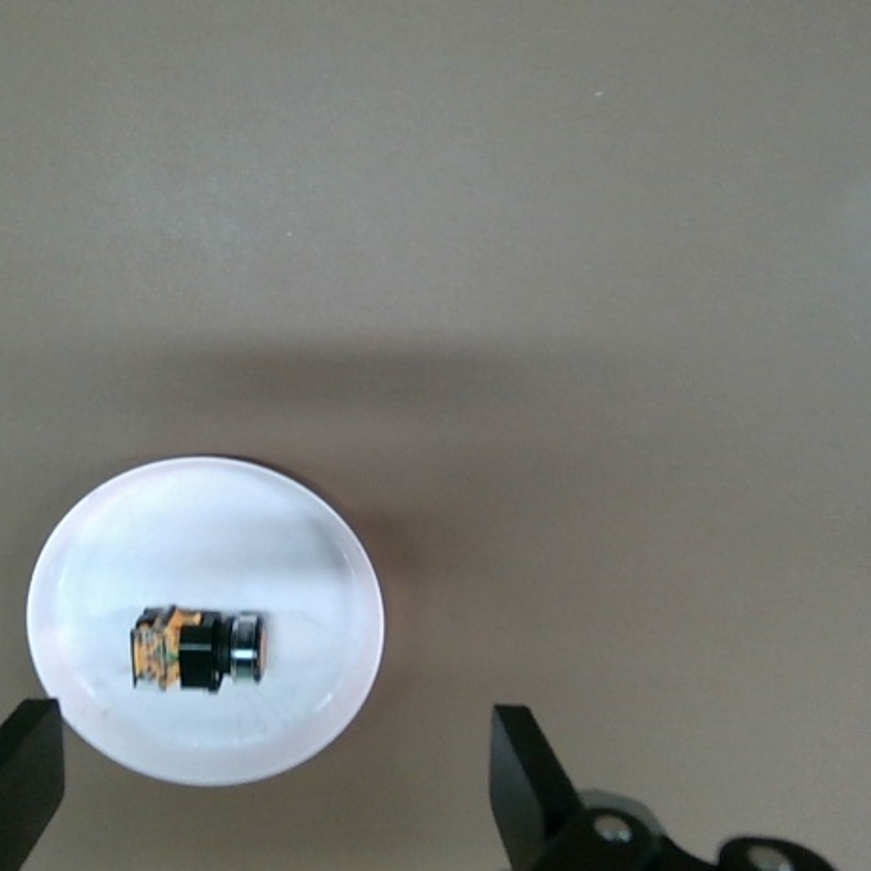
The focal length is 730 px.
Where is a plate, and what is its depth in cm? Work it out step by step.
Location: (203, 533)
Edge pixels: (27, 621), (382, 621)
Apparent size = 382 - 27 = 355 px
Physical size ~ 18.3 cm
Distance from the camera = focal length * physical size / apparent size = 730 * 18.3 / 355 = 37.6 cm
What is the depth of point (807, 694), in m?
0.414
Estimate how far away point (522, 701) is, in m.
0.412
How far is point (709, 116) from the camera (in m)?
0.344
